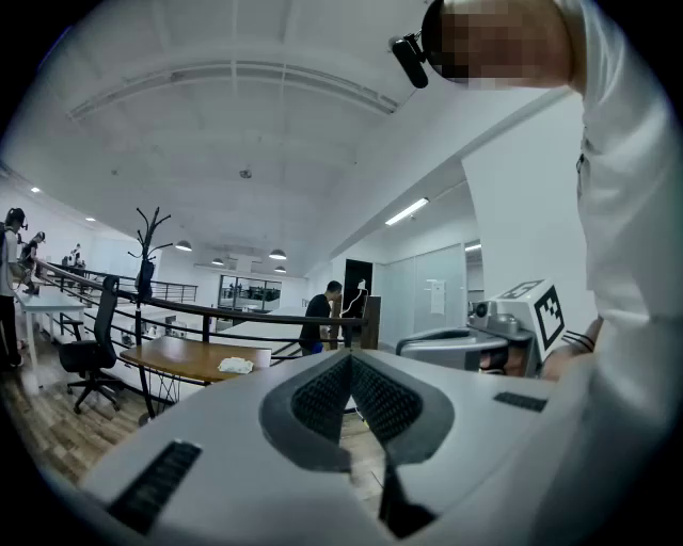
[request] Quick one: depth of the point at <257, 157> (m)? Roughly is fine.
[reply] 2.50 metres
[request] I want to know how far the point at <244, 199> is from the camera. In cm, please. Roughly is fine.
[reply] 377 centimetres
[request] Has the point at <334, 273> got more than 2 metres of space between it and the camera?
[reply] yes
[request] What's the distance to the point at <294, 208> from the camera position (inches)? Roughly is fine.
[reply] 168 inches
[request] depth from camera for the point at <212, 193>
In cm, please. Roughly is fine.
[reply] 334 centimetres
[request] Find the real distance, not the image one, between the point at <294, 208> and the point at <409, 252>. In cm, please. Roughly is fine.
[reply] 339 centimetres
